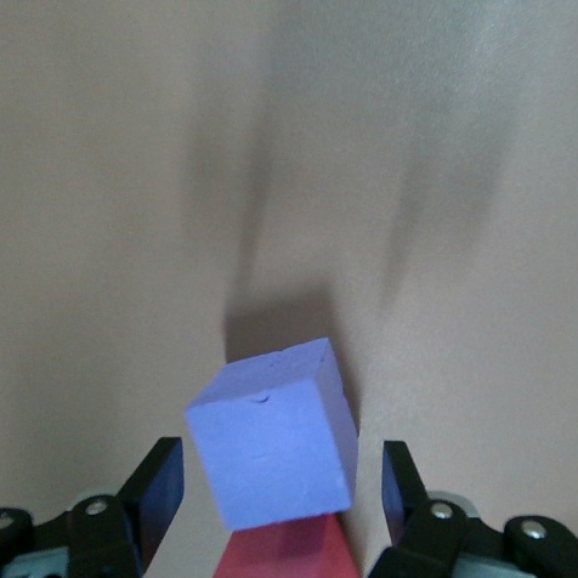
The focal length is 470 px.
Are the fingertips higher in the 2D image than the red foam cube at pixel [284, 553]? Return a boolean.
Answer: True.
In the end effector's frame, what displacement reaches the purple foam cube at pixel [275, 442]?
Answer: Left: 0.5 centimeters, up: 0.0 centimeters and forward: 2.8 centimeters.
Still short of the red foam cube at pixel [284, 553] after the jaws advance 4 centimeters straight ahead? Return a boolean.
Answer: True
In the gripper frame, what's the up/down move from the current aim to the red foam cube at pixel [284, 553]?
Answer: Down: 7.3 centimeters.
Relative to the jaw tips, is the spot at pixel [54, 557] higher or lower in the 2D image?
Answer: Lower.
